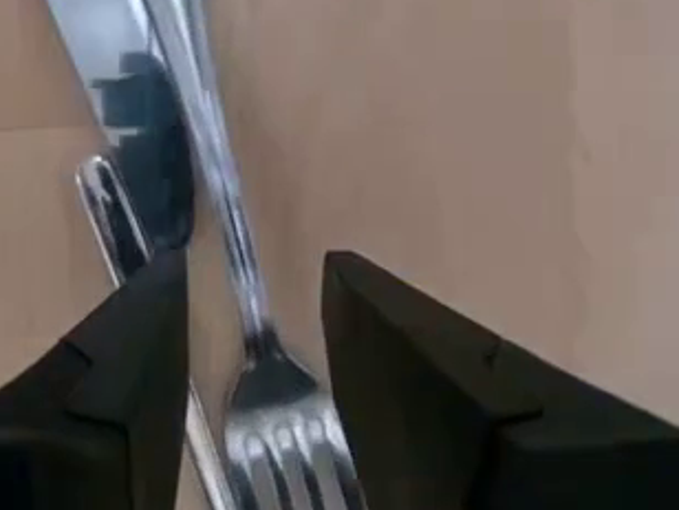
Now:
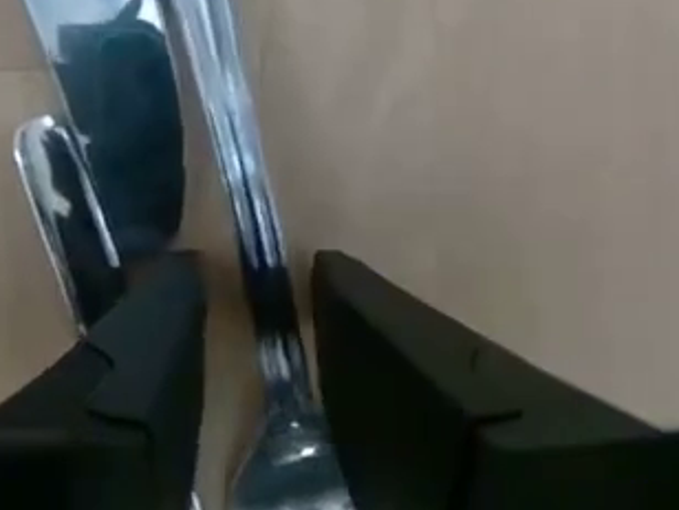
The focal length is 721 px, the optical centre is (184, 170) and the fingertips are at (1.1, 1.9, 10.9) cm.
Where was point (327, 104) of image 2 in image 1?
[279, 141]
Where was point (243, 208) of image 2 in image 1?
[225, 214]
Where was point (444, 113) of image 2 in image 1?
[362, 144]
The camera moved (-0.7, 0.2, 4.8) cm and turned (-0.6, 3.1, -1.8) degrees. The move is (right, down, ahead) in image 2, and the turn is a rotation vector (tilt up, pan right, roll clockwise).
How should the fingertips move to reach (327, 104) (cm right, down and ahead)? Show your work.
Same point in image 1: (279, 141)
Lens distortion: small
Corrected for the turn = (279, 141) rotated by (0.6, -3.1, 1.8) degrees = (241, 136)
Shift in x = 241 − 327 = -86 px
Pixels from centre = 241 − 184 = 57 px
Depth = (focal length × move right − pixels from centre × move ahead) ÷ shift = (721 × (-0.7) − 57 × 4.8) ÷ (-86) = (-504.7 − 273.6) ÷ (-86) = -778.3 ÷ (-86) = 9.0 cm
Right of the camera = (x − centre x) × depth ÷ focal length = (327 − 184) × 9.0 ÷ 721 = 1.8 cm
Down from the camera = (y − centre y) × depth ÷ focal length = (104 − 170) × 9.0 ÷ 721 = -0.8 cm
Offset = (right, down, depth) − fingertips = (1.8, -0.8, 9.0) − (1.1, 1.9, 10.9) = (0.7, -2.7, -1.9) cm
Between the fingers? no
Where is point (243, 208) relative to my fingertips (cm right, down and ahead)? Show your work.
Same point in image 1: (225, 214)
Lens distortion: small
Corrected for the turn = (225, 214) rotated by (0.6, -3.1, 1.8) degrees = (185, 207)
Shift in x = 185 − 243 = -58 px
Pixels from centre = 185 − 184 = 1 px
Depth = (focal length × move right − pixels from centre × move ahead) ÷ shift = (721 × (-0.7) − 1 × 4.8) ÷ (-58) = (-504.7 − 4.8) ÷ (-58) = -509.5 ÷ (-58) = 8.8 cm
Right of the camera = (x − centre x) × depth ÷ focal length = (243 − 184) × 8.8 ÷ 721 = 0.7 cm
Down from the camera = (y − centre y) × depth ÷ focal length = (208 − 170) × 8.8 ÷ 721 = 0.5 cm
Offset = (right, down, depth) − fingertips = (0.7, 0.5, 8.8) − (1.1, 1.9, 10.9) = (-0.4, -1.4, -2.1) cm
Between the fingers? no
